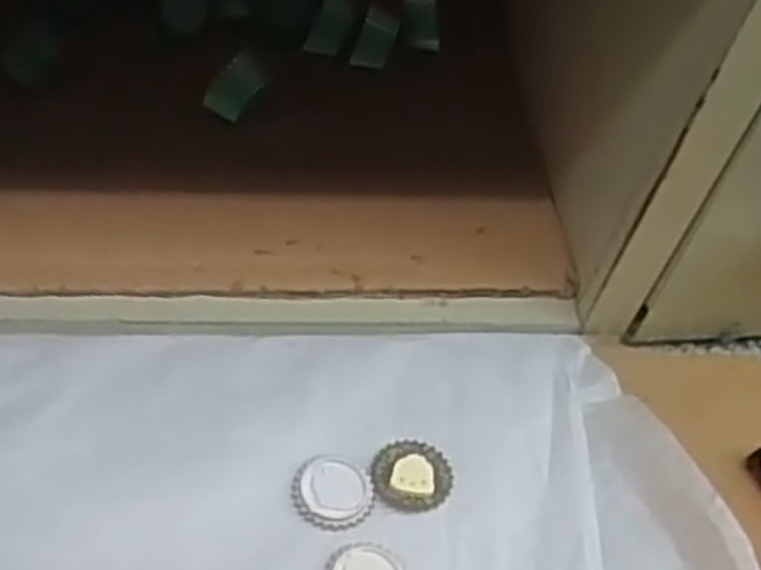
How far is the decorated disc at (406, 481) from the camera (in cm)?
36.3
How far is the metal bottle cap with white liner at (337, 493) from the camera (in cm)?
35.9
